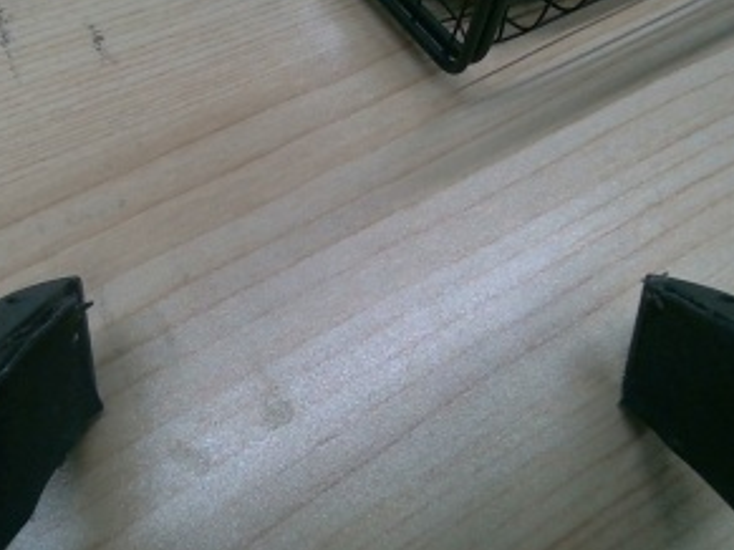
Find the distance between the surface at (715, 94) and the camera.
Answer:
13.8 cm
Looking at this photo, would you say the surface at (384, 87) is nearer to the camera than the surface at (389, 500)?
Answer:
no
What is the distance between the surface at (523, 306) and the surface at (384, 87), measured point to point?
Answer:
6.0 cm
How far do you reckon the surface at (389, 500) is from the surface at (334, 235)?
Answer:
5.0 cm
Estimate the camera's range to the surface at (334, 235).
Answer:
11.1 cm
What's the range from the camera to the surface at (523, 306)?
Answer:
10.9 cm
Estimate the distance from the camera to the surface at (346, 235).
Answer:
11.1 cm
